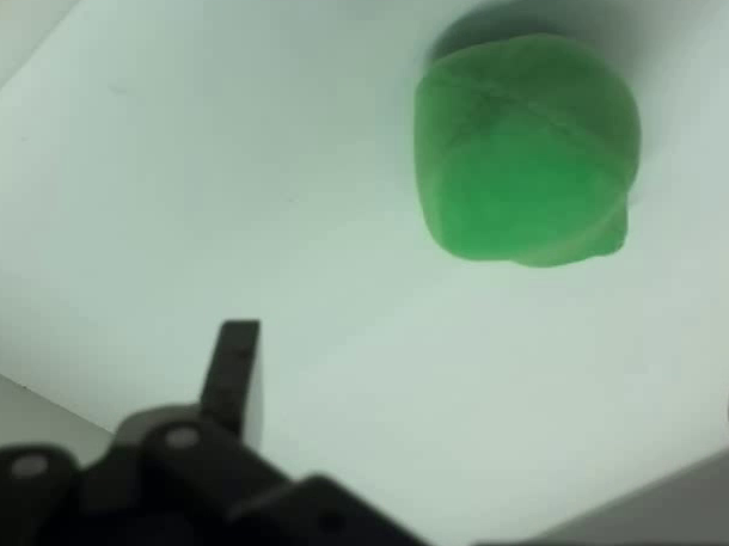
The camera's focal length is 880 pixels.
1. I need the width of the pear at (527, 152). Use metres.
0.062m
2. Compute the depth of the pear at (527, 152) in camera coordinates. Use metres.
It's about 0.224m away.
